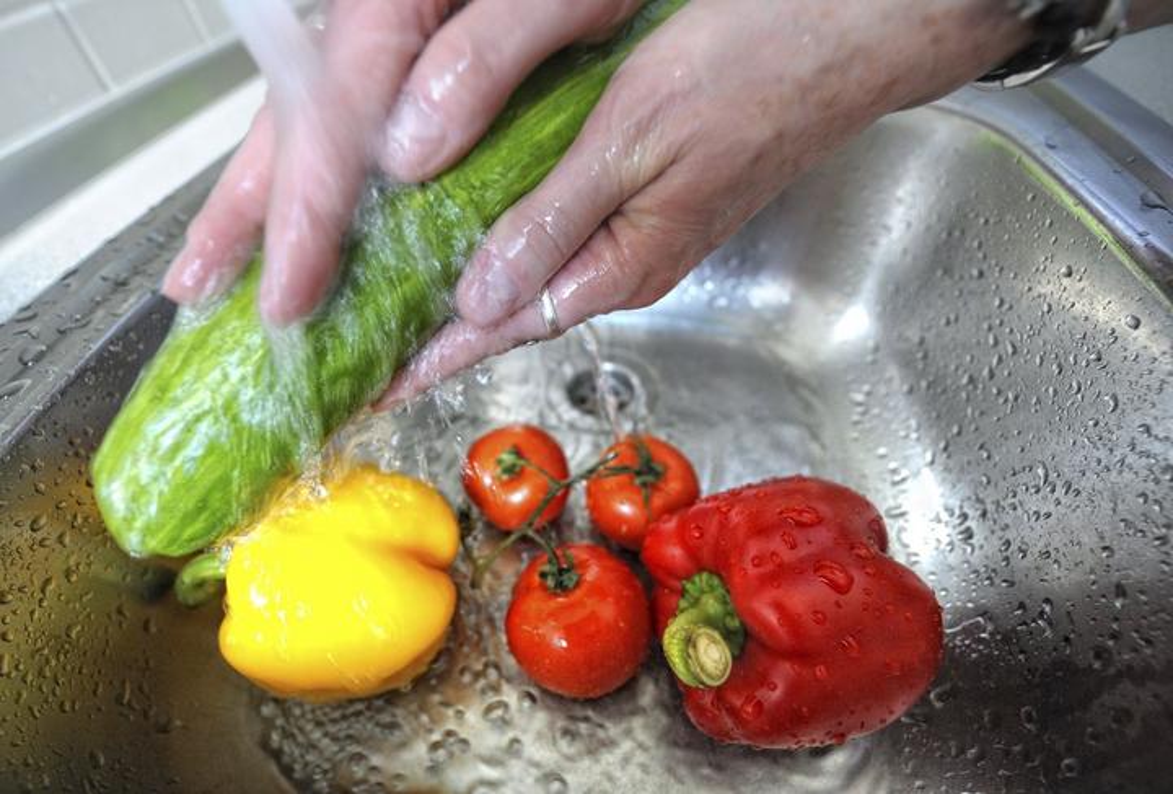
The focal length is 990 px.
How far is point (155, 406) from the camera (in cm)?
26.7
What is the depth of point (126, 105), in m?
0.429
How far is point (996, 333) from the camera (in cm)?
37.5
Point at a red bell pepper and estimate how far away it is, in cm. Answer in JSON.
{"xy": [789, 615], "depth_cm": 28.3}
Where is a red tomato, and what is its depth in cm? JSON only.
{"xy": [580, 625], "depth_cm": 31.0}
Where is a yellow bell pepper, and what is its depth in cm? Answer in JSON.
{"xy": [342, 589], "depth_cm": 30.5}
